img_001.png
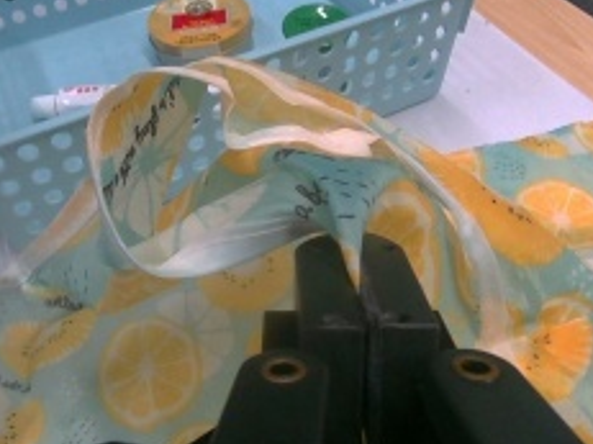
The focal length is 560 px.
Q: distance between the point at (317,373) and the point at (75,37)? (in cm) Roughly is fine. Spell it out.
forty centimetres
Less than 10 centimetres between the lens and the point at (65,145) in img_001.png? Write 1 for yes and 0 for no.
0
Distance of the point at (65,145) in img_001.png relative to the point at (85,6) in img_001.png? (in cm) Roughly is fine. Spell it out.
twenty-one centimetres
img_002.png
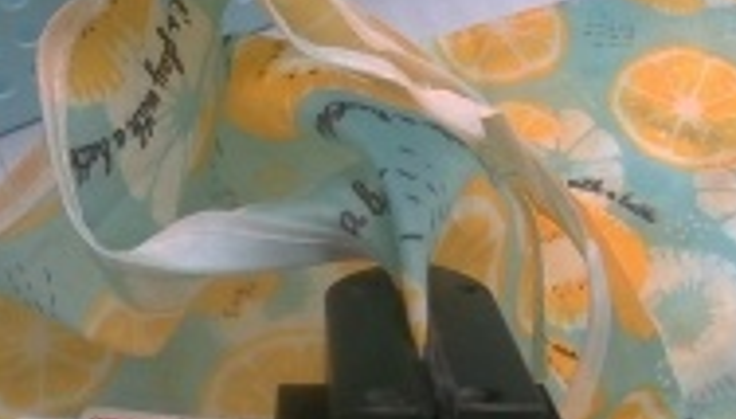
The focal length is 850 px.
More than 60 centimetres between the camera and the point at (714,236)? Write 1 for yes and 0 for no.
0
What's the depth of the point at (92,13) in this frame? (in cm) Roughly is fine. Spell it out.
twelve centimetres
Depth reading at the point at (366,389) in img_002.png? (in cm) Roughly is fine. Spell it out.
eight centimetres
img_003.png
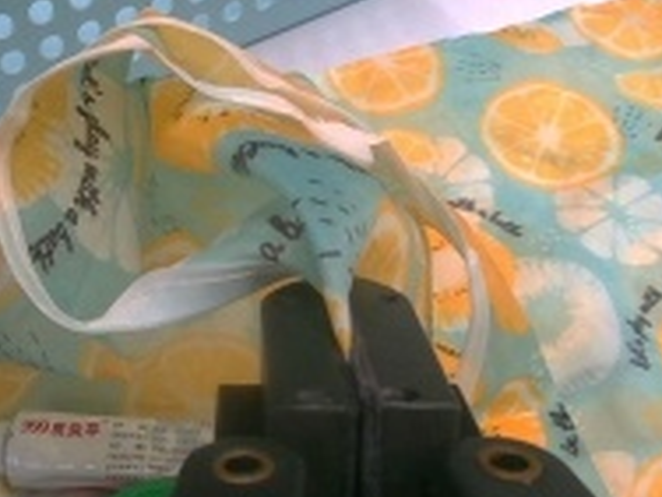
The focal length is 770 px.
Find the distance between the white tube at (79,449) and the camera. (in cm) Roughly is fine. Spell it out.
twenty centimetres
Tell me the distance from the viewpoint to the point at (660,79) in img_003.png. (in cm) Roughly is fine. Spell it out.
thirty-two centimetres
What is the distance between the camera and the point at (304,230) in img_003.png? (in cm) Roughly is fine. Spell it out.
twelve centimetres
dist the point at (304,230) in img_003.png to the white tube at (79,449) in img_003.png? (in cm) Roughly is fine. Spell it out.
twelve centimetres
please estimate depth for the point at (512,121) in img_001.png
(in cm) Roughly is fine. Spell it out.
thirty-five centimetres
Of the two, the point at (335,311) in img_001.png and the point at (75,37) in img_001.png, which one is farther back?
the point at (75,37) in img_001.png
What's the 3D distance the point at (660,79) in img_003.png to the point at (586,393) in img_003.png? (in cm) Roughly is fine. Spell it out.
fourteen centimetres
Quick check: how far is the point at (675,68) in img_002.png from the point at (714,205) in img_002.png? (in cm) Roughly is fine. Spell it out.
six centimetres
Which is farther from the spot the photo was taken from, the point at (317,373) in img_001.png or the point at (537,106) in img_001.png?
the point at (537,106) in img_001.png
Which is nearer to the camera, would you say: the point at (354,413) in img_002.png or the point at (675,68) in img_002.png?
the point at (354,413) in img_002.png
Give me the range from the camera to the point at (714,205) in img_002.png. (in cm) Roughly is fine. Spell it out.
twenty-seven centimetres
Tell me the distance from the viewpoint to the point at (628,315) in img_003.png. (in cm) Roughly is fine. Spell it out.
twenty-five centimetres
